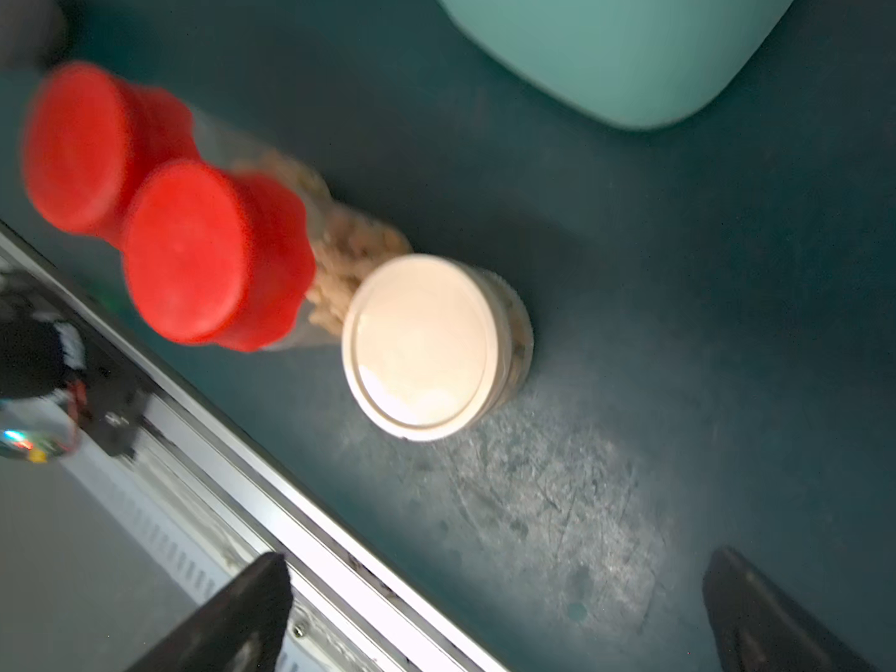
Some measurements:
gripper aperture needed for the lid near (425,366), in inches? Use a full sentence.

The lid near (425,366) measures 3.1 inches across.

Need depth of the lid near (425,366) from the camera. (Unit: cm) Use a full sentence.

The lid near (425,366) sits 19.6 centimeters from the camera.

